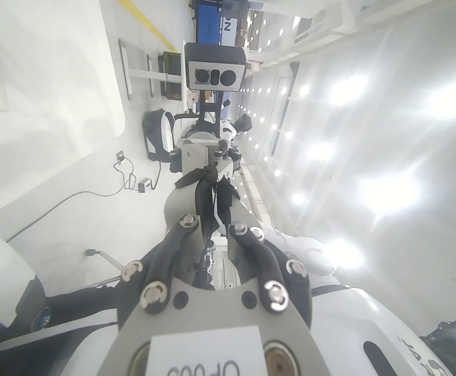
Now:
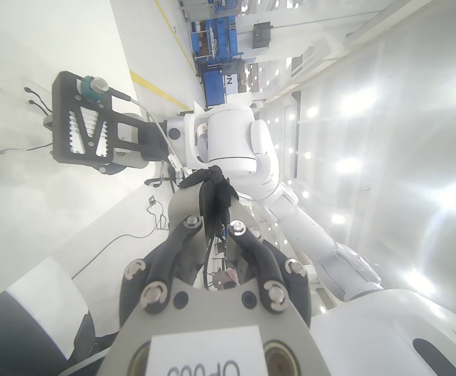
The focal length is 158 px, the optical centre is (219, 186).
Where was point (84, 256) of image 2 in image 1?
[29, 212]
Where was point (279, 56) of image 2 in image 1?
[288, 11]
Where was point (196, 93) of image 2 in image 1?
[186, 31]
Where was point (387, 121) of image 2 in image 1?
[366, 116]
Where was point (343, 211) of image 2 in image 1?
[304, 193]
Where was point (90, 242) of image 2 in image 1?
[37, 197]
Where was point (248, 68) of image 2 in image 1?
[251, 16]
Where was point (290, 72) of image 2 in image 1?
[295, 36]
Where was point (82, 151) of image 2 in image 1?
moved
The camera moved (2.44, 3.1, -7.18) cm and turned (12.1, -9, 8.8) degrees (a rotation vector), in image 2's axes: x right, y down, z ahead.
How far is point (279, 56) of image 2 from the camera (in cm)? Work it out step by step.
Same point in image 1: (288, 11)
Lens distortion: small
Without the rotation = (288, 11) rotated by (-12.1, 9, -8.8) degrees = (281, 56)
Shift in x = 281 - 279 = 2 px, too small to triangulate
Depth by eye ≈ 471.1 cm
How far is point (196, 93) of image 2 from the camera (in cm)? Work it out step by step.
Same point in image 1: (186, 31)
Lens distortion: small
Without the rotation = (186, 31) rotated by (-12.1, 9, -8.8) degrees = (197, 92)
Shift in x = 197 - 196 = 1 px, too small to triangulate
Depth by eye ≈ 500.9 cm
